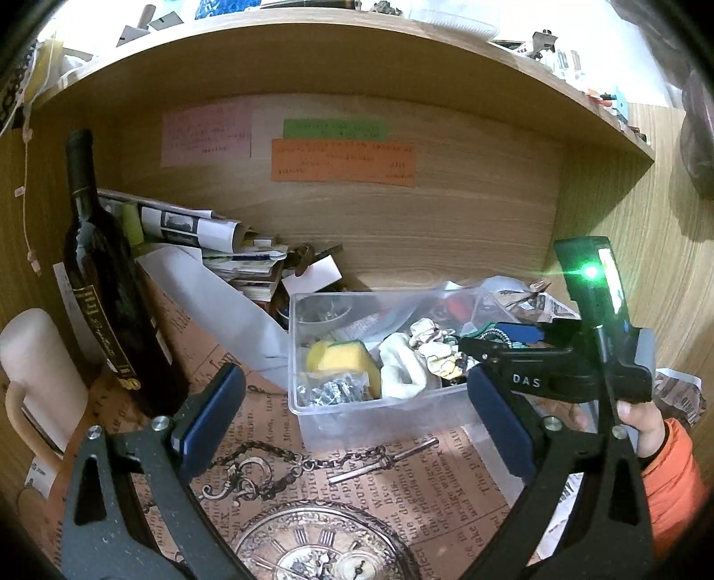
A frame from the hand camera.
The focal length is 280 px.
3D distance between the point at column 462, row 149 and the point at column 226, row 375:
427 millimeters
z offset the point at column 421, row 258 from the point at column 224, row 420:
358 millimeters
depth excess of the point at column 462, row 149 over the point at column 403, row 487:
184 millimeters
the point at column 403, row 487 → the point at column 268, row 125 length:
441 millimeters
